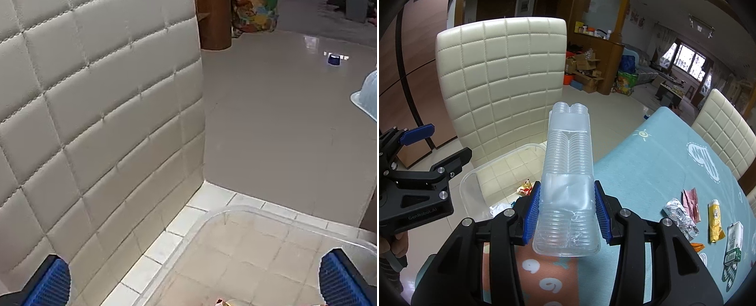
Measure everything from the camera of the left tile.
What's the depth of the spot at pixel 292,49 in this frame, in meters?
2.193 m

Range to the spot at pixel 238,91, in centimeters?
178.3 cm

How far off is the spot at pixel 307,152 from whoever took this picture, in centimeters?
138.1 cm

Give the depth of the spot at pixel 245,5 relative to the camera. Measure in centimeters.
231.5 cm

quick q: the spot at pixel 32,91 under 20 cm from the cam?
No

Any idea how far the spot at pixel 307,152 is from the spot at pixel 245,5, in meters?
1.399 m

